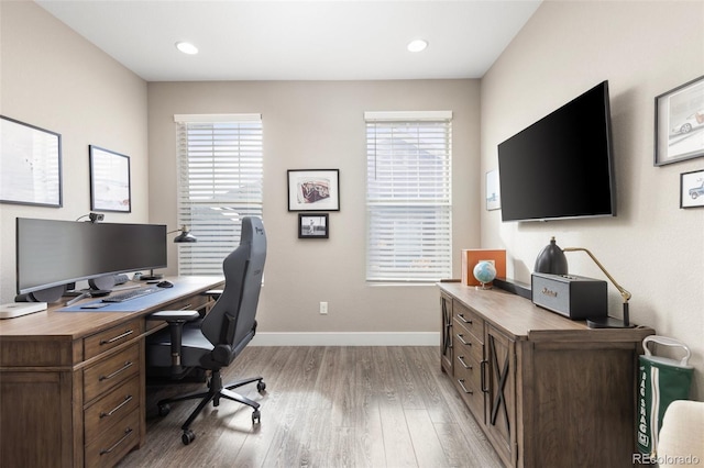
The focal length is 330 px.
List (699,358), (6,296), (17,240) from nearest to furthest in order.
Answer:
(699,358)
(17,240)
(6,296)

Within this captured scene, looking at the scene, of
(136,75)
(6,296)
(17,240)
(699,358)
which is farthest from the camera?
(136,75)

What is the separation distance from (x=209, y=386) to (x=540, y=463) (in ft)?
6.57

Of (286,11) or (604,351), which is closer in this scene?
(604,351)

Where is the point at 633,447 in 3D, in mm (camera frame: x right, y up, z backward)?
(1215, -925, -1405)

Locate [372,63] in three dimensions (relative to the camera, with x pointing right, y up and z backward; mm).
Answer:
(193, 1623, -3084)

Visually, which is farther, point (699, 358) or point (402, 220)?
point (402, 220)

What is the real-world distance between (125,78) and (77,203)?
1392mm

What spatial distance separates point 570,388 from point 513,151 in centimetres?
166

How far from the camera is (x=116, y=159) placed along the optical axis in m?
3.01

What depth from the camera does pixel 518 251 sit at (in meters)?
2.63

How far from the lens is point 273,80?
344 centimetres

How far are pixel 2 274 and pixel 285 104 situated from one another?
2.61m

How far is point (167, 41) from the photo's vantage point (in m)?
2.74

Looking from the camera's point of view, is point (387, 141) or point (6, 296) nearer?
point (6, 296)

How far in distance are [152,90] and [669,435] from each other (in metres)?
4.47

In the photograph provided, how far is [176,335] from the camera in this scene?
75.6 inches

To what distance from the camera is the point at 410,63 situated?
3.09 metres

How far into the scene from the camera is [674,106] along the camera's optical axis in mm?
1342

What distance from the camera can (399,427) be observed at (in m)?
2.05

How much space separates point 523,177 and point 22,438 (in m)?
3.11

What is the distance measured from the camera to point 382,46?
282 cm

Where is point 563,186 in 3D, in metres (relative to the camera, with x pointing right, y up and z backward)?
(1.24, 0.28, -1.90)
